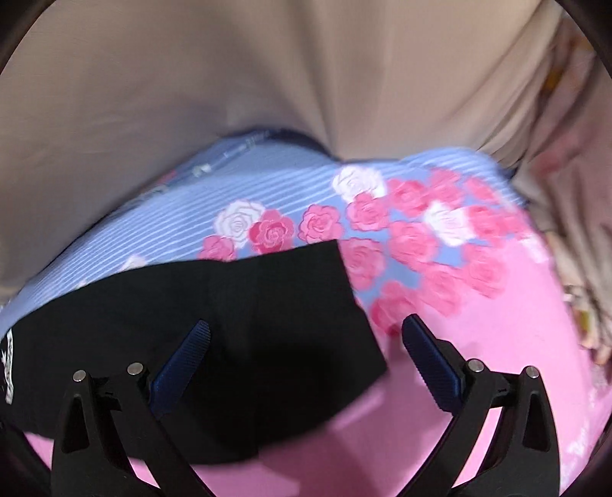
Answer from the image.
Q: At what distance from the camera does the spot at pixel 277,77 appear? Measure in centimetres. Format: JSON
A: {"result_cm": 12.9}
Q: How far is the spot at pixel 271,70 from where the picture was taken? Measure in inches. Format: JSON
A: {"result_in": 5.0}
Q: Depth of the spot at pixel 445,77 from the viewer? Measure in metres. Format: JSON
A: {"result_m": 0.109}
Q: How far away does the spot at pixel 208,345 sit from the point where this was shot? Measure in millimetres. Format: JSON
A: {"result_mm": 111}
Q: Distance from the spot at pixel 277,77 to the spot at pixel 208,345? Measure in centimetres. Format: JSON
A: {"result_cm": 17.5}
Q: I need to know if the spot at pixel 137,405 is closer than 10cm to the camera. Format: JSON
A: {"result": true}
